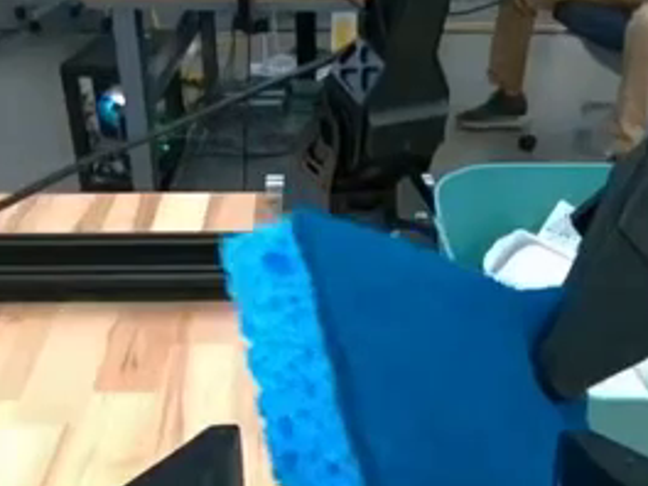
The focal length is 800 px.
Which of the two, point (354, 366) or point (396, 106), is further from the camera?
Point (396, 106)
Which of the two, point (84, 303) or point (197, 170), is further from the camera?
Point (197, 170)
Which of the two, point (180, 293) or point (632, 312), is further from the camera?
Point (180, 293)
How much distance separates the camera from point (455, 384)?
12.6 cm
